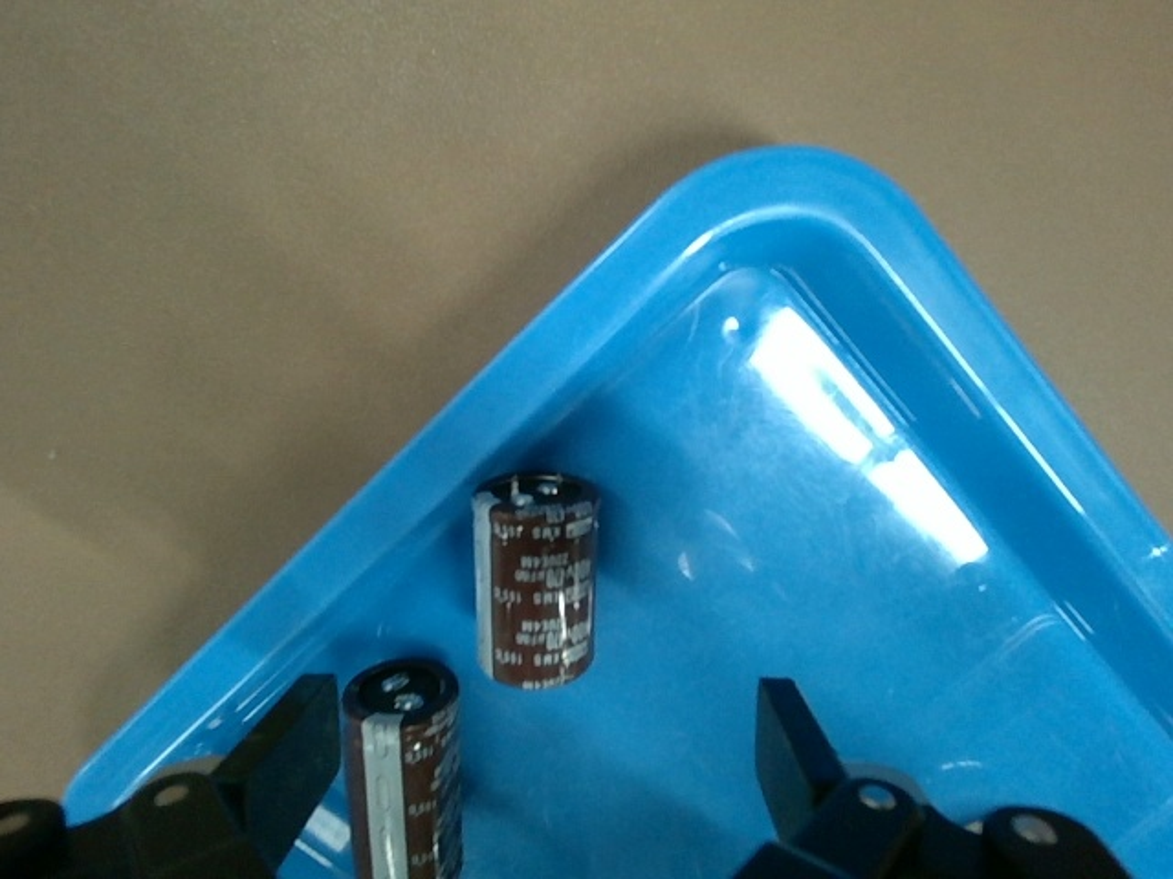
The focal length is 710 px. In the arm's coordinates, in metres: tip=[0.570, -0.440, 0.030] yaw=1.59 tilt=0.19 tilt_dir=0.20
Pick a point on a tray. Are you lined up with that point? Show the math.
Tray: at (862, 504)
Where the gripper would land: (548, 702)
Offset right in the image ≈ 0.083 m
Offset up in the image ≈ 0.038 m
Image right, in the arm's axes = (cos(yaw), sin(yaw)) = (cos(1.59), sin(1.59)) = (-0.019, 1.000)
Image up, in the arm's axes = (-sin(yaw), cos(yaw)) = (-1.000, -0.019)
Move = offset right × image right + offset up × image up = 0.083 × (-0.019, 1.000) + 0.038 × (-1.000, -0.019) = (-0.040, 0.082) m
Target = tip + move = (0.570, -0.440) + (-0.040, 0.082) = (0.530, -0.358) m
Length of the move = √((-0.040)² + 0.082²) = 0.091 m
Lined up (within 0.02 m)? 0.091 ≥ 0.02, so no
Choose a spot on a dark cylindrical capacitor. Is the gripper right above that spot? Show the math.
Dark cylindrical capacitor: at (536, 520)
Where the gripper would land: (548, 702)
Offset right in the image ≈ -0.001 m
Offset up in the image ≈ 0.047 m
Image right, in the arm's axes = (cos(yaw), sin(yaw)) = (cos(1.59), sin(1.59)) = (-0.019, 1.000)
Image up, in the arm's axes = (-sin(yaw), cos(yaw)) = (-1.000, -0.019)
Move = offset right × image right + offset up × image up = -0.001 × (-0.019, 1.000) + 0.047 × (-1.000, -0.019) = (-0.047, -0.002) m
Target = tip + move = (0.570, -0.440) + (-0.047, -0.002) = (0.523, -0.442) m
Length of the move = √((-0.047)² + (-0.002)²) = 0.047 m
Lined up (within 0.02 m)? 0.047 ≥ 0.02, so no
